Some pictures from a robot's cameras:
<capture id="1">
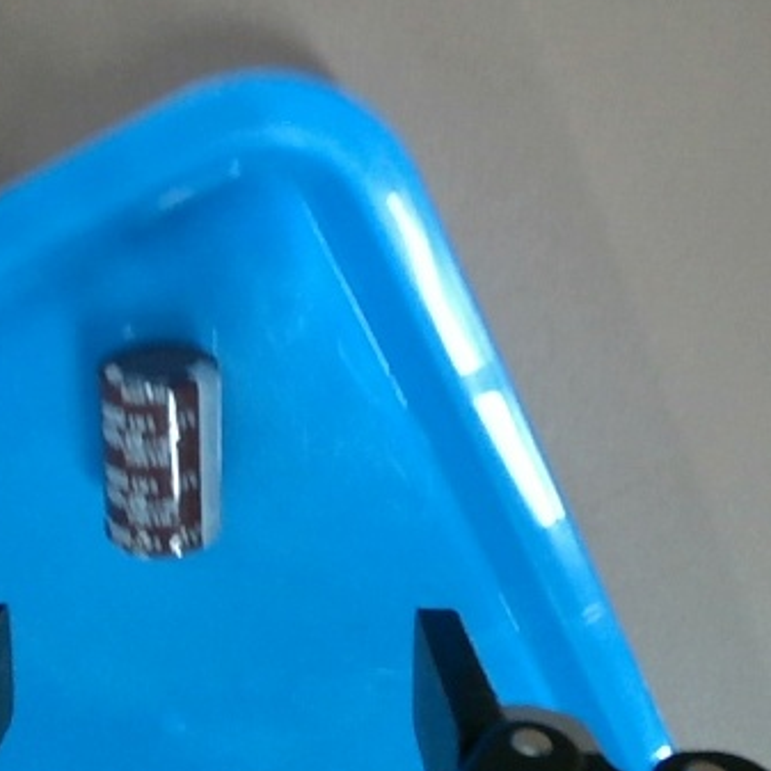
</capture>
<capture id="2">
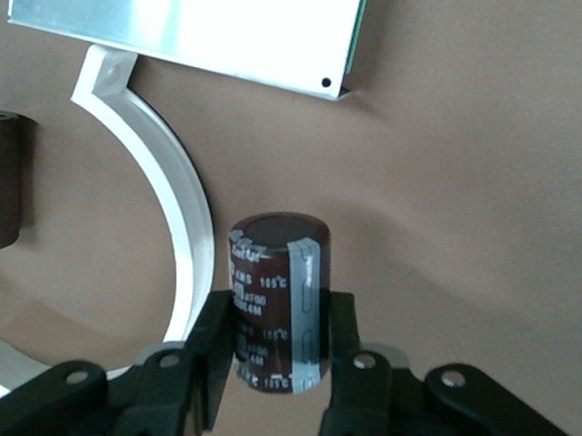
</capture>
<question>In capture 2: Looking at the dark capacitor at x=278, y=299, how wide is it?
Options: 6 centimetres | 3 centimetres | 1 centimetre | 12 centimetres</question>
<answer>3 centimetres</answer>
